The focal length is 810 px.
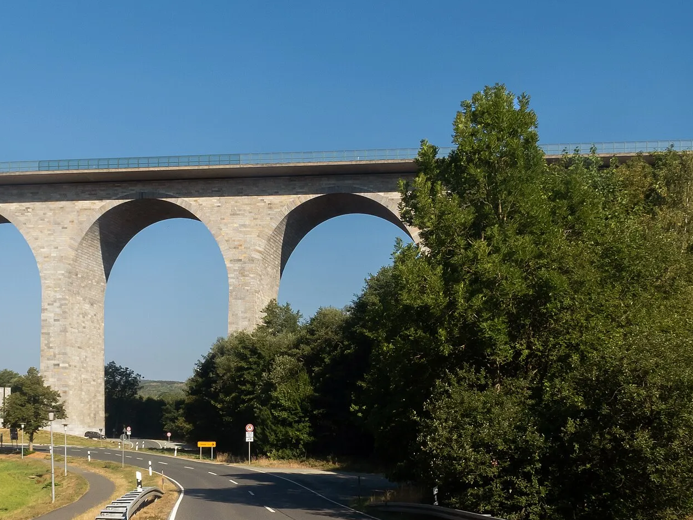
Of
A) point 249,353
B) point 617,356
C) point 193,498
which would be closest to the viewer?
point 617,356

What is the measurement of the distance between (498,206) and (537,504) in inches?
348

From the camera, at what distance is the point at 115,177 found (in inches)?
2345

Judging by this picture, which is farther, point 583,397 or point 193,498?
point 193,498

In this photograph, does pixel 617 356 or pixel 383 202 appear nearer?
pixel 617 356

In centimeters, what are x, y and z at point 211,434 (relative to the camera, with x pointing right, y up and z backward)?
(-1115, -1443, -6672)

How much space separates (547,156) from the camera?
51.9 metres

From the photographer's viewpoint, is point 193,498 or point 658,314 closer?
point 658,314

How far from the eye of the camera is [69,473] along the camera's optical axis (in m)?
42.0

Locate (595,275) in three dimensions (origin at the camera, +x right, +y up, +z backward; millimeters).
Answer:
(6679, -412, -21883)

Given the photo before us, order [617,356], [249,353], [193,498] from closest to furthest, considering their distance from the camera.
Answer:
[617,356]
[193,498]
[249,353]

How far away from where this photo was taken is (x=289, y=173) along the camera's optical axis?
57.4 metres

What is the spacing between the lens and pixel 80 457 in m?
51.4

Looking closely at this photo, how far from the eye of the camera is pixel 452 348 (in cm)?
2179

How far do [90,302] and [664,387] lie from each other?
53.1 metres

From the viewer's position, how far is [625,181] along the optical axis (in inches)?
1382

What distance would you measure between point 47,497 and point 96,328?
29.4m

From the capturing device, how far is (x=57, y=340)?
59.5 meters

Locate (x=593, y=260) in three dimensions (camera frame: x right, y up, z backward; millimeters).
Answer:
(6904, -12, -22793)

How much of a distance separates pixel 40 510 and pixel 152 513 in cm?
1068

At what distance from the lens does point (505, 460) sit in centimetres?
1931

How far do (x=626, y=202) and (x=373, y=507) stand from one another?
13.8m

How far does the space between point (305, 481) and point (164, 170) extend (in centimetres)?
2848
